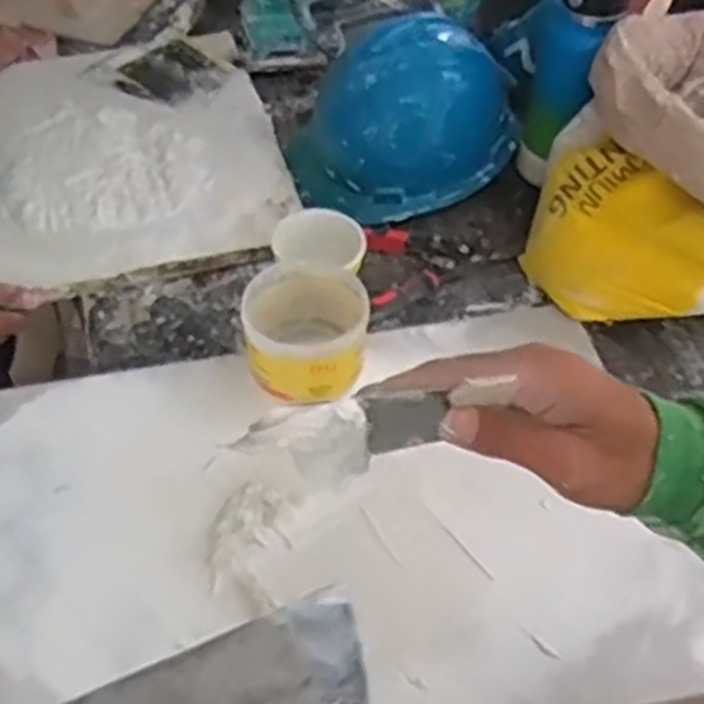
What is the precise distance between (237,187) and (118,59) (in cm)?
30.6

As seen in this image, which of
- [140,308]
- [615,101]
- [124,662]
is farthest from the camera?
[140,308]

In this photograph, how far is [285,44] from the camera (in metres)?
1.172

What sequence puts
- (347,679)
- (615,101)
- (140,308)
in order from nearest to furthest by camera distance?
1. (347,679)
2. (615,101)
3. (140,308)

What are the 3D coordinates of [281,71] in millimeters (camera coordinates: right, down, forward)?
(-95, -373, 1195)

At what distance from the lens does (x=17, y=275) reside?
922 mm

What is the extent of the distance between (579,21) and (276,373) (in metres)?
0.477

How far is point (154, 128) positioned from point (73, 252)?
22.1 cm

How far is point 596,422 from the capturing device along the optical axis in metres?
0.375

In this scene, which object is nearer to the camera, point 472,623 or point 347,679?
point 347,679

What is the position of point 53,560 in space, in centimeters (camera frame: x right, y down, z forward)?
(-24.9, 17.4, 71.5)

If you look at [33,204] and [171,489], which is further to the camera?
[33,204]

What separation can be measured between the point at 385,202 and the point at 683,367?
36.5cm

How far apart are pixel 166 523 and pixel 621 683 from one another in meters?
0.397

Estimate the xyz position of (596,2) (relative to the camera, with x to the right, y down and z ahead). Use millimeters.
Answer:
(241, -344, 892)

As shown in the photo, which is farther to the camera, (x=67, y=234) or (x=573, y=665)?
(x=67, y=234)

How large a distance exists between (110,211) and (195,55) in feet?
0.956

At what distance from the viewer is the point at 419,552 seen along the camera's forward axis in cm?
73.4

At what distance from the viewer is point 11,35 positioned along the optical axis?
113.6 cm

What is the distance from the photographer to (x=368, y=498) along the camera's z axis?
763 mm

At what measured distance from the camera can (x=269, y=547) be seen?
0.722 m

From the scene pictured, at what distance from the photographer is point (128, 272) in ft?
3.069

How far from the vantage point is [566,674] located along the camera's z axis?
665 mm
